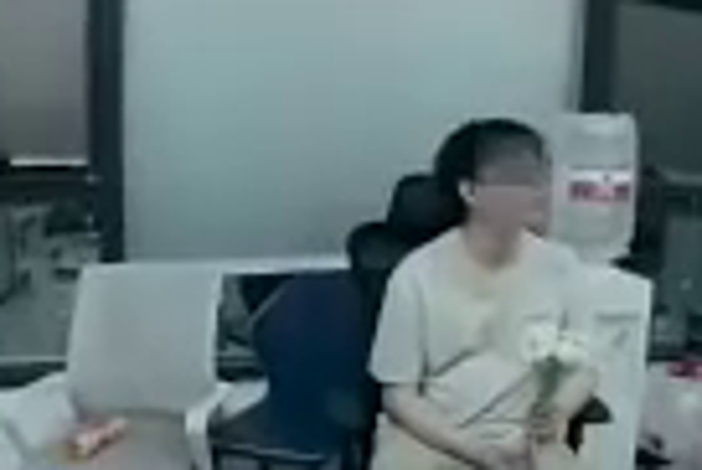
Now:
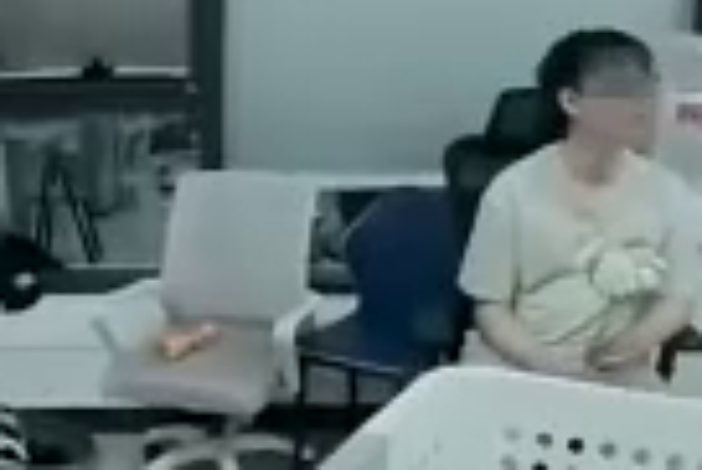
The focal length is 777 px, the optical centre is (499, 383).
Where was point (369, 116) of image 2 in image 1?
[267, 202]
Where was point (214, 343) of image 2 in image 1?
[124, 437]
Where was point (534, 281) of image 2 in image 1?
[441, 363]
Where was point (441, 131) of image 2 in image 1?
[342, 216]
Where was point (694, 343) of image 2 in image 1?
[600, 414]
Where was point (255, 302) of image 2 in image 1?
[164, 393]
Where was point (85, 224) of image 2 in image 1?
out of view
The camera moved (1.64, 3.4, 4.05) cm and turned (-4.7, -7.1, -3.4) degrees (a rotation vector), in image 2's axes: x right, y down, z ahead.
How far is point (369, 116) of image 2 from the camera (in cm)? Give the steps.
Match in image 1: (267, 202)
Lens distortion: too large to triangulate
Estimated depth ≈ 252.5 cm
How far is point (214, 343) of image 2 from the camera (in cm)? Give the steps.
Match in image 1: (124, 437)
Lens distortion: too large to triangulate
Estimated depth ≈ 206.7 cm
